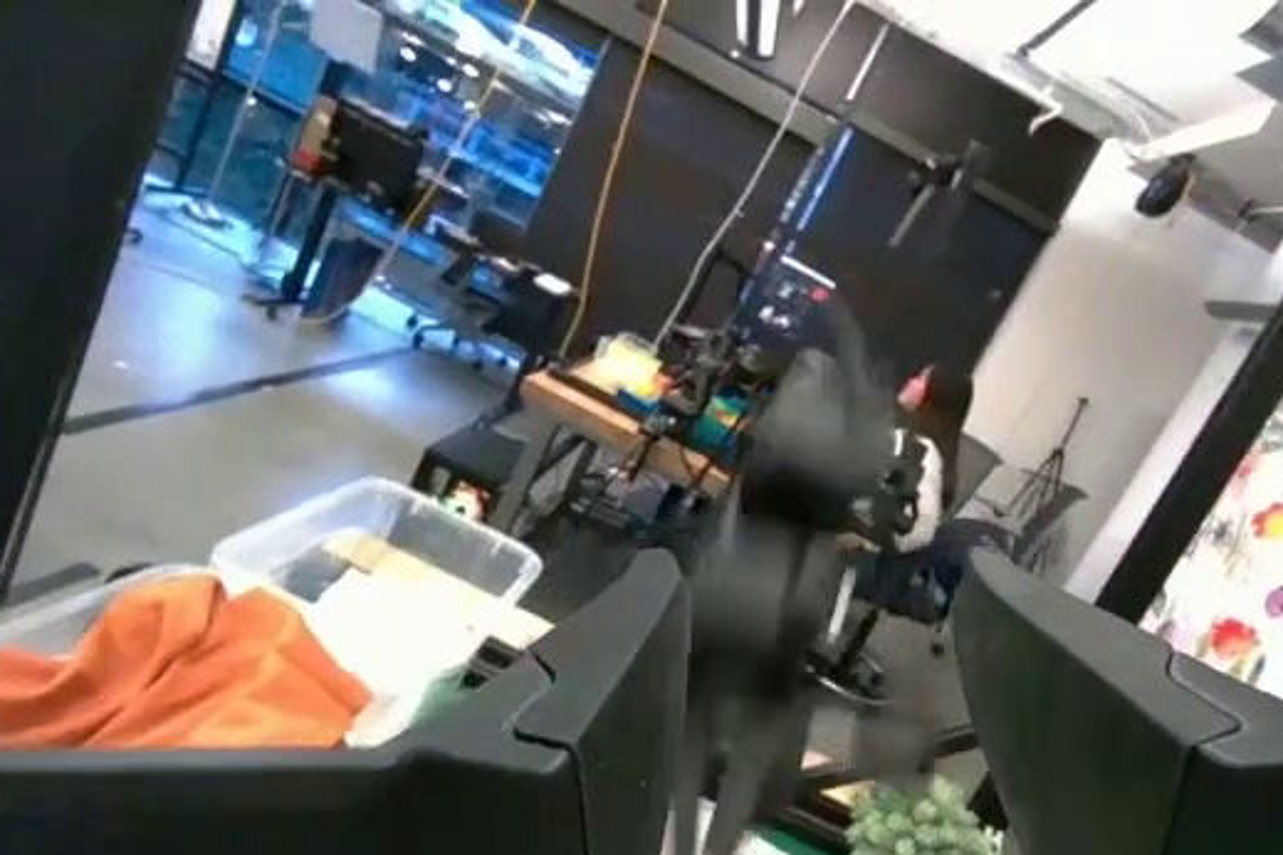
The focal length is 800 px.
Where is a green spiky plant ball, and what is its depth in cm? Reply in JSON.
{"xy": [920, 841], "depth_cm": 78.6}
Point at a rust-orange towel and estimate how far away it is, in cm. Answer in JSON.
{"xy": [201, 668], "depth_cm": 43.7}
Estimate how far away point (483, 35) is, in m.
3.979
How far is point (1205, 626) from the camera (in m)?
2.964
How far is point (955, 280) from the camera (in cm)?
445.6
